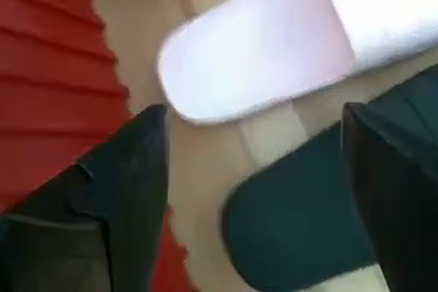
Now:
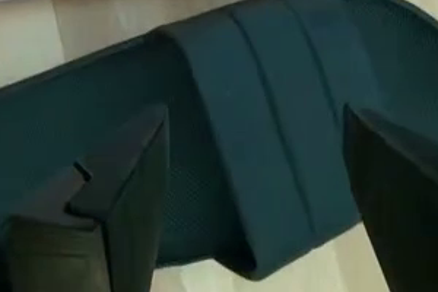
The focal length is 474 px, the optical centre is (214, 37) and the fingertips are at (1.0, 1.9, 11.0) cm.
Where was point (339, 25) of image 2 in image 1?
out of view
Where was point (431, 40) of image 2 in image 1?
out of view
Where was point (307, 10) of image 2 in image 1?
out of view
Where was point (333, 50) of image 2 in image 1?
out of view
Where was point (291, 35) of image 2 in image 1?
out of view
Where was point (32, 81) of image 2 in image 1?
[293, 153]
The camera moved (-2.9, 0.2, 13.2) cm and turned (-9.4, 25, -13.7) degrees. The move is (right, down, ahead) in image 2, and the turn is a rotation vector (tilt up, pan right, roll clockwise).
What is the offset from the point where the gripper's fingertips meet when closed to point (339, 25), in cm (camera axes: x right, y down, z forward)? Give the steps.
In image 1: out of view, so can't triangulate
Depth ≈ 17.0 cm
Right of the camera = (x - centre x) · depth / focal length = (339 - 214) · 17.0 / 474 = 4.5 cm
Down from the camera = (y - centre y) · depth / focal length = (25 - 37) · 17.0 / 474 = -0.4 cm
From the fingertips = (right, down, depth) - fingertips = (4.5, -0.4, 17.0) - (1.0, 1.9, 11.0) = (3.5, -2.3, 6.0) cm
Would the fingertips close on that exact spot? no
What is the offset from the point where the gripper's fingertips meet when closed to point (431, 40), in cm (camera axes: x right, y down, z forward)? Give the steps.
In image 1: out of view, so can't triangulate
Depth ≈ 19.7 cm
Right of the camera = (x - centre x) · depth / focal length = (431 - 214) · 19.7 / 474 = 9.0 cm
Down from the camera = (y - centre y) · depth / focal length = (40 - 37) · 19.7 / 474 = 0.1 cm
From the fingertips = (right, down, depth) - fingertips = (9.0, 0.1, 19.7) - (1.0, 1.9, 11.0) = (8.0, -1.8, 8.7) cm
Would the fingertips close on that exact spot? no
